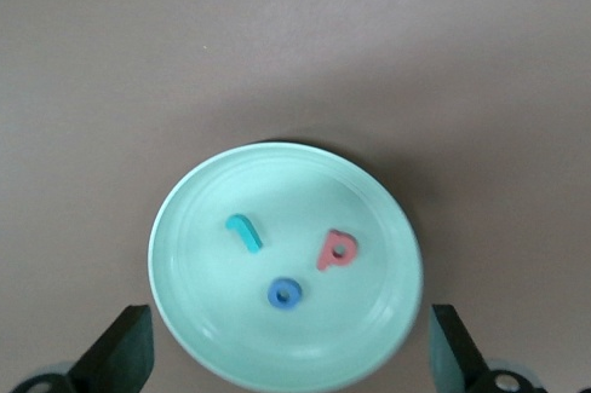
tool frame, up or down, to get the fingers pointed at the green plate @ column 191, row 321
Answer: To aim directly at the green plate @ column 191, row 321, the end effector must shift, in its own frame, down.
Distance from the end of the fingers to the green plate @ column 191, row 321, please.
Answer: Measured from the fingertips, the green plate @ column 191, row 321 is 8.9 inches away.
